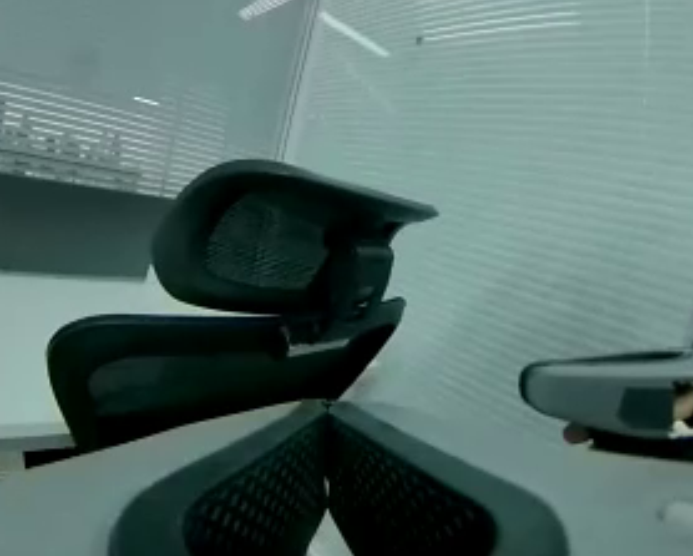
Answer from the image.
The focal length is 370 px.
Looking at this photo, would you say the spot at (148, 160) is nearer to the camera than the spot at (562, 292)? no
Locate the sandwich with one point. not in the image
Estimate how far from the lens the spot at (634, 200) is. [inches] 22.1
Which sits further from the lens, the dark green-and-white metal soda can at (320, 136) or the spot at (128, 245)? not in view
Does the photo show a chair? yes
